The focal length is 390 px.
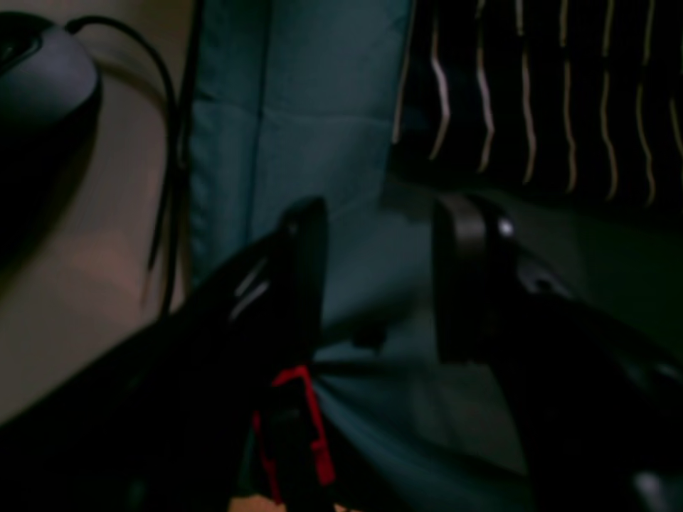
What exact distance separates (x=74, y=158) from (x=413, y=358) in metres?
0.171

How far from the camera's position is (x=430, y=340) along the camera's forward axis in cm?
18.9

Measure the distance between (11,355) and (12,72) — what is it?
10.5 cm

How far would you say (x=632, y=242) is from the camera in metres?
0.209

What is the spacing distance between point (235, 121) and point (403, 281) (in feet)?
0.341

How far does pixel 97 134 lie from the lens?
17.5cm

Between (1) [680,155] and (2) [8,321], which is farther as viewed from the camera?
(1) [680,155]

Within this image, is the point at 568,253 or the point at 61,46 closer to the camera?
the point at 61,46

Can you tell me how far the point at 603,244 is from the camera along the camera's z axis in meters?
0.206

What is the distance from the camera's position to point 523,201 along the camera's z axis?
0.200 m

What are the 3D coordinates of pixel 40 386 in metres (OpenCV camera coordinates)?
(-0.117, 0.051, 0.167)

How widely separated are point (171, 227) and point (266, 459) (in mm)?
105

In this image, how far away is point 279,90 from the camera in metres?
0.182

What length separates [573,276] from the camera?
0.662ft

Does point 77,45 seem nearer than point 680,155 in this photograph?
Yes

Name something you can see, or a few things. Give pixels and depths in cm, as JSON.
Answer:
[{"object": "wired mouse", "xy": [23, 78], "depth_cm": 15.2}, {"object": "shirt", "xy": [613, 92], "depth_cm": 21.0}]

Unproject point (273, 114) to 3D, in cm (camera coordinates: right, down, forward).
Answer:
(-3.0, -6.4, 18.1)

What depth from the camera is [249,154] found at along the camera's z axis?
17.5 cm
